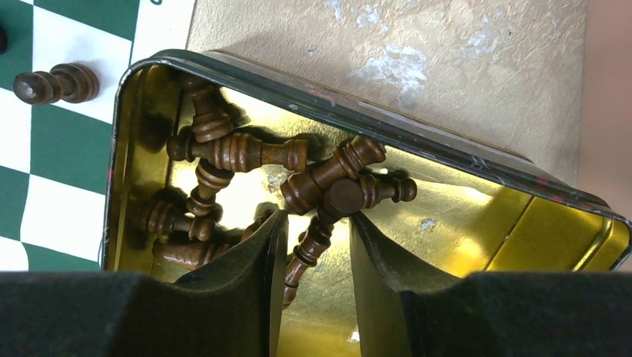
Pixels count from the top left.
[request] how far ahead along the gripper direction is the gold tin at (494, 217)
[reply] I'd say 0.3 in.
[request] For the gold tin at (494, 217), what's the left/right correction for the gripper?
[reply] Should be 3.5 in to the right.
